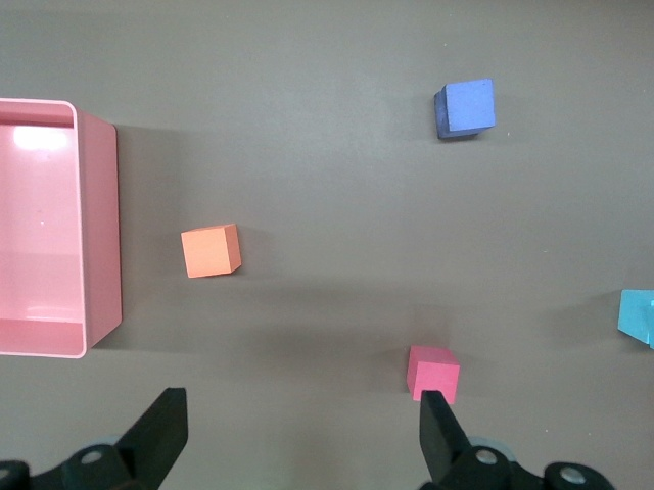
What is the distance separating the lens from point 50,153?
1.874 feet

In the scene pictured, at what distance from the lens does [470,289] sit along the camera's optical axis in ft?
1.93

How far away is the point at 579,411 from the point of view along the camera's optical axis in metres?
0.61

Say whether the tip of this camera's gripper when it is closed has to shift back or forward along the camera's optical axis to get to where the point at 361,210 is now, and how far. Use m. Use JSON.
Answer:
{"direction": "forward", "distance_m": 0.412}

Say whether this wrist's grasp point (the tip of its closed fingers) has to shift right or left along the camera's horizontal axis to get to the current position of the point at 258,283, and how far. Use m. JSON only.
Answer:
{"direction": "left", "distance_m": 0.098}

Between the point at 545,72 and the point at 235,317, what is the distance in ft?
1.86

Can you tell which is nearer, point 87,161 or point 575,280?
point 87,161

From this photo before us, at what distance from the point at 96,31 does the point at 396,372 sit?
0.66 m

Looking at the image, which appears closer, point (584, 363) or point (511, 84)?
point (511, 84)

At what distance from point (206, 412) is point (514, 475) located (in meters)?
0.61

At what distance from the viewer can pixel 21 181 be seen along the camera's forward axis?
22.70 inches

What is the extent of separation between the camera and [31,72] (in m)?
0.56

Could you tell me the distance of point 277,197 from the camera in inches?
22.68

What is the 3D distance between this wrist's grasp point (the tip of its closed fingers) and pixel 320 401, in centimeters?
48.9

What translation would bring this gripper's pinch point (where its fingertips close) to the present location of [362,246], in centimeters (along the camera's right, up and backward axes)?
(5.7, 6.6, -41.9)

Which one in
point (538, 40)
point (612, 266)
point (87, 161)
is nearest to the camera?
point (87, 161)

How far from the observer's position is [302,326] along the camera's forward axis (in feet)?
1.98

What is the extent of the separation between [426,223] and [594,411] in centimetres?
40.1

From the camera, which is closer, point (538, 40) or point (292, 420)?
point (538, 40)

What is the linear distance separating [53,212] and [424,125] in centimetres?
55.8

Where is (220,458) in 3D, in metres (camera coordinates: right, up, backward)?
(-0.178, -0.340, -0.637)

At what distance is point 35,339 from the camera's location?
54.2 cm

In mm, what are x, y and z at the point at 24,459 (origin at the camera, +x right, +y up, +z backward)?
(-501, -345, -645)

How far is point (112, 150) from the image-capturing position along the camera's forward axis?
1.822 feet

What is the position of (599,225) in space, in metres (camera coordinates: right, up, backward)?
(0.392, 0.035, -0.572)

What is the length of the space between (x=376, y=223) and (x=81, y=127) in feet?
1.30

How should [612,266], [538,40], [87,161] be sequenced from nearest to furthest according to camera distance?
[87,161] → [538,40] → [612,266]
